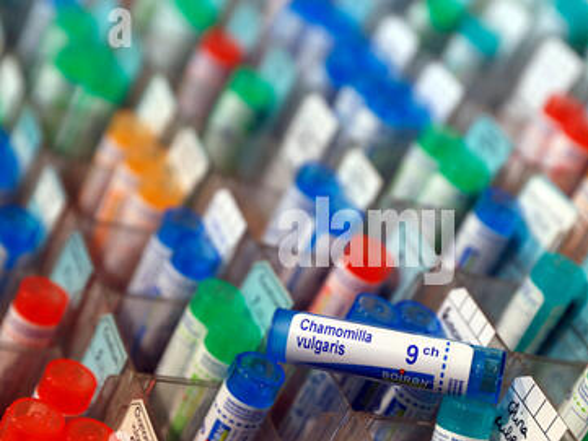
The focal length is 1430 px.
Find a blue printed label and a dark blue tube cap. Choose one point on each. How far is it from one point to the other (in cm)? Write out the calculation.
Blue printed label: at (380, 353), depth: about 39.2 cm
Dark blue tube cap: at (254, 379), depth: about 39.7 cm
Gap across the image: about 3.6 cm
Depth gap = 39.7 - 39.2 = 0.5 cm
Straight-line distance = sqrt(gap across the image^2 + depth gap^2) = sqrt(3.6^2 + 0.5^2) = 3.6 cm
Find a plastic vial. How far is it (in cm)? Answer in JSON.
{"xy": [235, 415], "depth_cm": 40.1}
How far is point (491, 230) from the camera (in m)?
0.469
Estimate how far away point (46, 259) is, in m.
0.513
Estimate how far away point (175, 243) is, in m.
0.474
